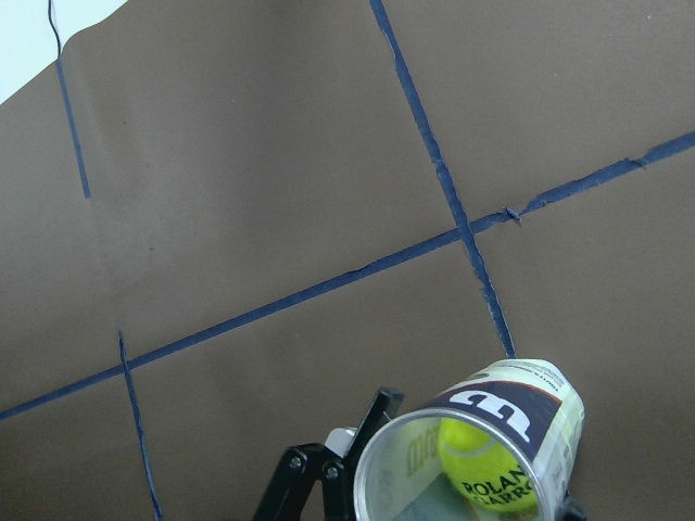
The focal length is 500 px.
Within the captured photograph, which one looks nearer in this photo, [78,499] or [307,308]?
[307,308]

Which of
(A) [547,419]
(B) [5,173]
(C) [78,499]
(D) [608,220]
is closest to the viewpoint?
(A) [547,419]

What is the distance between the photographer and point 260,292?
485 millimetres

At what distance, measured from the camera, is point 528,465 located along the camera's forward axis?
18.7cm

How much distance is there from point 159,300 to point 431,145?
1.078 ft

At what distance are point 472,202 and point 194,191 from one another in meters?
0.29

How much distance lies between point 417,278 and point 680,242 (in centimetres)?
18.7

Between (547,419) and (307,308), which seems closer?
(547,419)

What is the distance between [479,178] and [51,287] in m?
0.53

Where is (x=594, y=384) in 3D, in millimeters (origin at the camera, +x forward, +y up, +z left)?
(358, -90, -175)

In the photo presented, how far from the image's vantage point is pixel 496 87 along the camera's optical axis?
39.8 cm

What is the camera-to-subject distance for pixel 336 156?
0.46 meters

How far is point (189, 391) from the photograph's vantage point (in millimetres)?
515

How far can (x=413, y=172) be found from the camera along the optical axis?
424mm

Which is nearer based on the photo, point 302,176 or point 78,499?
point 302,176

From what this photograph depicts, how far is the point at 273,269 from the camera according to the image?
479 mm

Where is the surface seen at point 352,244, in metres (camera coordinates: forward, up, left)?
(0.445, 0.013, -0.003)

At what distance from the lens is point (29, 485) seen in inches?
24.24

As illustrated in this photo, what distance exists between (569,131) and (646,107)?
2.02 inches

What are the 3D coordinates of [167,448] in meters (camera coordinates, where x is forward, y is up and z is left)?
(0.524, -0.199, 0.189)

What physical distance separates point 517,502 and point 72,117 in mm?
633

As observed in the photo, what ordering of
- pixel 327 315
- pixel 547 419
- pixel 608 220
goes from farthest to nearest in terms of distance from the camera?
1. pixel 327 315
2. pixel 608 220
3. pixel 547 419

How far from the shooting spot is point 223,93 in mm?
515
